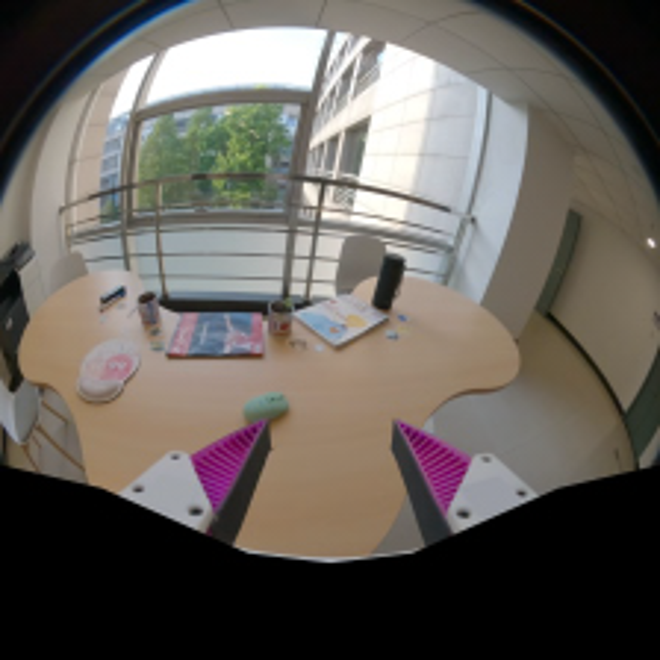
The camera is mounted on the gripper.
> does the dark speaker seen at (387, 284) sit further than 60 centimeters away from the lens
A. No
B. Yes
B
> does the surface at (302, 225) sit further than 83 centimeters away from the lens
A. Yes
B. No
A
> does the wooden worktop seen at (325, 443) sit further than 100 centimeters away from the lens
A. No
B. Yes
A
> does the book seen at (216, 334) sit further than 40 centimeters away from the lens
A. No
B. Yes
B
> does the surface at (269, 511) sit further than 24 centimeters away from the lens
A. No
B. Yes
B
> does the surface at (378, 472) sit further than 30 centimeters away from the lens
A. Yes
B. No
A
